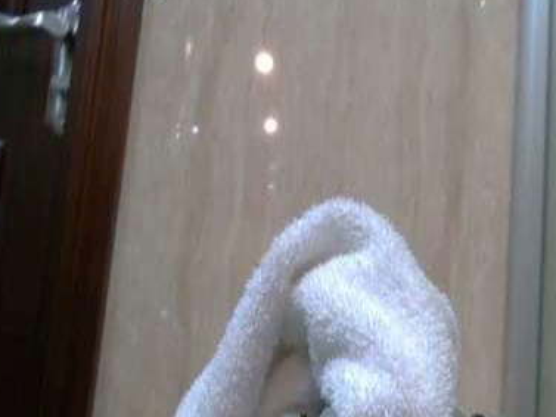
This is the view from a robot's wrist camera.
If you measured straight from the spot at (x=149, y=49) to the spot at (x=329, y=55) with a ruler, what would you get?
Answer: Approximately 23.3 cm
distance from the spot at (x=497, y=44) to the spot at (x=491, y=208)?
Answer: Approximately 18.6 cm
Quick one: depth of the spot at (x=149, y=49)?
Answer: Approximately 65.7 cm
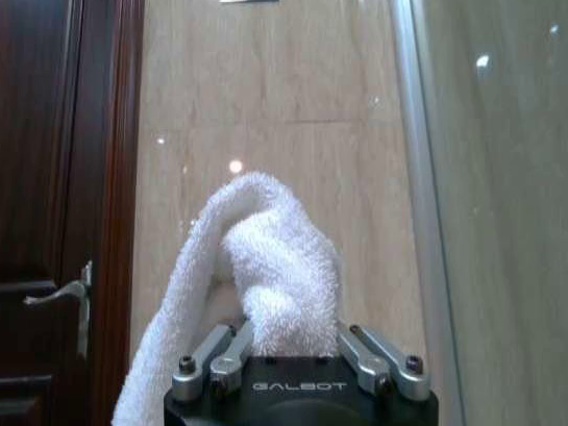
If you measured straight from the spot at (x=340, y=4) to the spot at (x=364, y=126) with a ruler, what would you get?
Answer: Approximately 21.8 cm
distance from the spot at (x=534, y=102) to the spot at (x=107, y=5)?
Answer: Approximately 97.4 cm
Quick one: depth of the spot at (x=340, y=4)?
Answer: Approximately 72.6 cm
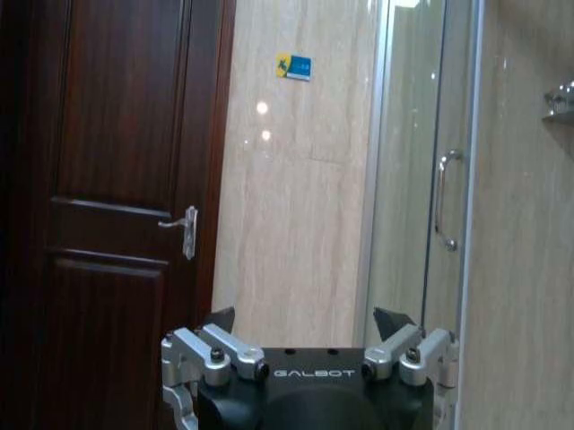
If you measured straight from the spot at (x=71, y=216) to the spot at (x=441, y=112) with a ruler, what would you get?
Answer: Approximately 126.2 cm
distance from the spot at (x=26, y=404) to the spot at (x=245, y=34)?
Answer: Approximately 130.2 cm
Quick one: depth of the spot at (x=177, y=56)?
Answer: Approximately 112.1 cm
